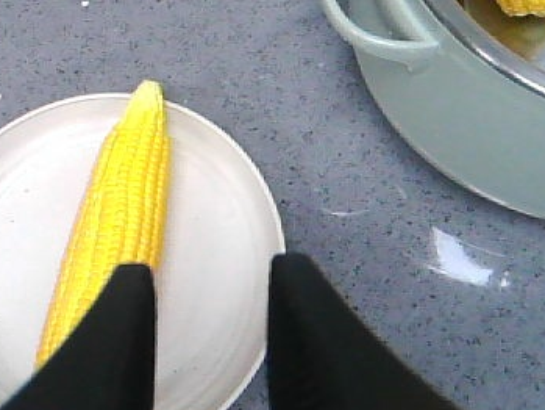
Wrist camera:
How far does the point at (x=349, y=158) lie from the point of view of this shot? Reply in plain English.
The photo places the point at (x=349, y=158) at a depth of 45.8 centimetres.
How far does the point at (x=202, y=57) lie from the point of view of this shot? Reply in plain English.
The photo places the point at (x=202, y=57) at a depth of 47.8 centimetres.
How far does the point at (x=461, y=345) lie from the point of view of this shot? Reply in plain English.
The photo places the point at (x=461, y=345) at a depth of 42.7 centimetres.
